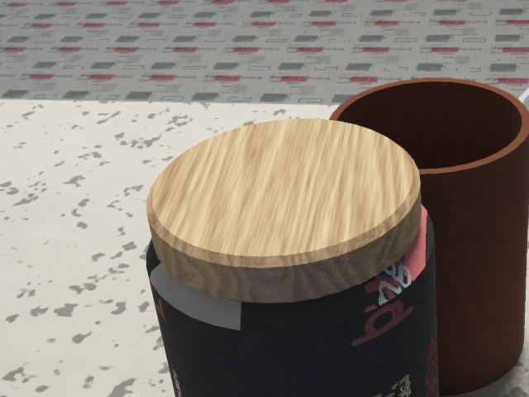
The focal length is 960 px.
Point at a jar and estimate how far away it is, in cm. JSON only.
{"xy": [294, 265], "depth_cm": 23.9}
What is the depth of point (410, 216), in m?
0.254
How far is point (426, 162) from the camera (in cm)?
37.4
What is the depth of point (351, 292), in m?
0.249
